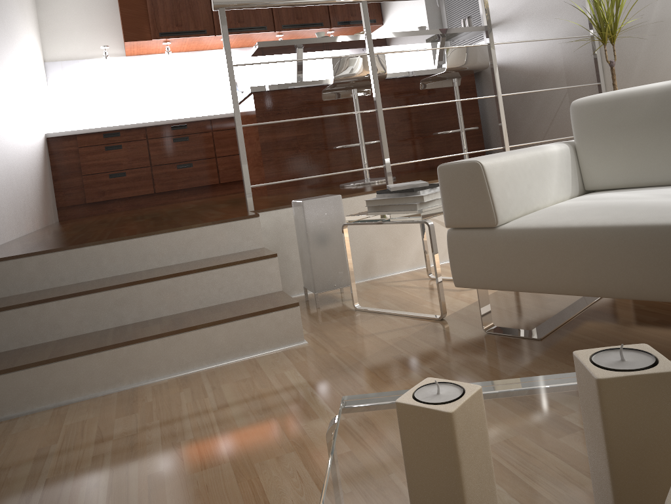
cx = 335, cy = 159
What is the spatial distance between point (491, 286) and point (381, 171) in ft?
8.92

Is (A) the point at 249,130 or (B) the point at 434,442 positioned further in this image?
(A) the point at 249,130

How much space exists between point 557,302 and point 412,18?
408 centimetres

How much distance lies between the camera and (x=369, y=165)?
172 inches

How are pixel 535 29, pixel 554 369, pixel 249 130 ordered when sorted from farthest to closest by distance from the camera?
pixel 249 130 > pixel 535 29 > pixel 554 369

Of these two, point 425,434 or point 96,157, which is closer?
point 425,434

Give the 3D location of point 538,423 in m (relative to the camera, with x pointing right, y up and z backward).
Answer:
(0.27, -0.35, -0.77)

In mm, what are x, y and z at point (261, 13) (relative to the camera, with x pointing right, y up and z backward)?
(-757, 1502, -5889)

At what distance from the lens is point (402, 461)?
0.72 metres

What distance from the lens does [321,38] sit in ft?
13.5

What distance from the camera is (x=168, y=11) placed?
5.59 meters

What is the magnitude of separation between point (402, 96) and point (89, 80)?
11.1 feet

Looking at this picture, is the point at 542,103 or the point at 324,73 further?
the point at 324,73

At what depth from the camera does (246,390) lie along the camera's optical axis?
1.70 metres

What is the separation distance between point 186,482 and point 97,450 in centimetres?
36

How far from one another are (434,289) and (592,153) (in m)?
0.93

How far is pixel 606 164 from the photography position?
202 centimetres

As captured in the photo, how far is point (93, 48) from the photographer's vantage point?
19.5 ft

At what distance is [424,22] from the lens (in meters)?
5.50

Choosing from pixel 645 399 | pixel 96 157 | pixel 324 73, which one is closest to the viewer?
pixel 645 399

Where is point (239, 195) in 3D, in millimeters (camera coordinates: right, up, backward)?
(-856, -313, -5118)

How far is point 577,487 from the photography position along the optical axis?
62 centimetres

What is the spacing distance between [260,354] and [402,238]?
4.02ft
